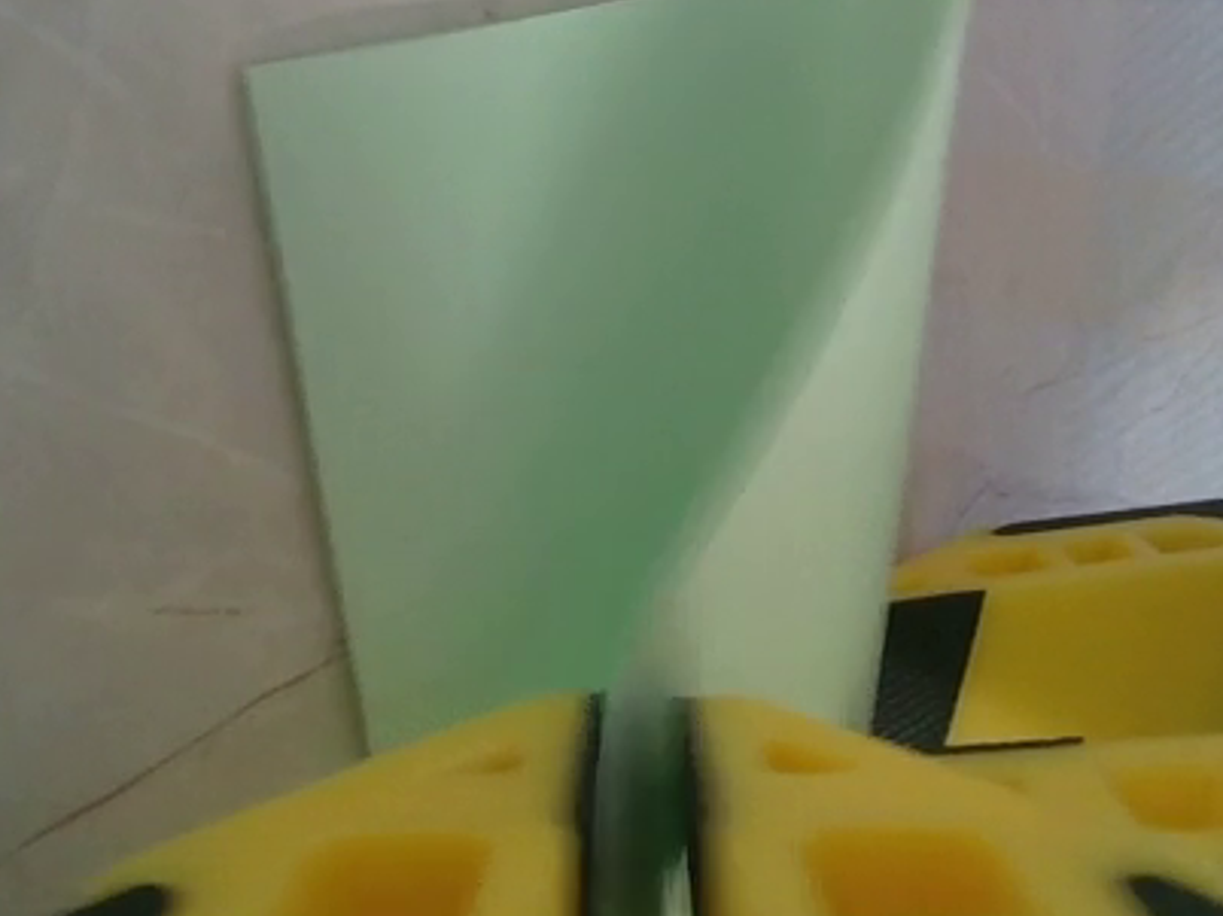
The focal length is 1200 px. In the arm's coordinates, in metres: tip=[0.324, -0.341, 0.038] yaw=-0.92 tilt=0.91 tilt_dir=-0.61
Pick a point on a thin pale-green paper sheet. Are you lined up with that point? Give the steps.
Thin pale-green paper sheet: at (591, 360)
Where the gripper would land if it went straight down: (526, 702)
Gap right in the image ≈ 0.010 m
Gap up in the image ≈ 0.028 m
Image right, in the arm's axes = (cos(yaw), sin(yaw)) = (cos(-0.92), sin(-0.92)) = (0.606, -0.796)
Image up, in the arm's axes = (-sin(yaw), cos(yaw)) = (0.796, 0.606)
Move = gap right * image right + gap up * image up = 0.010 * (0.606, -0.796) + 0.028 * (0.796, 0.606) = (0.028, 0.009) m
Target = tip + move = (0.324, -0.341) + (0.028, 0.009) = (0.352, -0.332) m
Distance to move = sqrt(0.028^2 + 0.009^2) = 0.029 m
Lined up (within 0.02 m)? 0.029 >= 0.02, so no
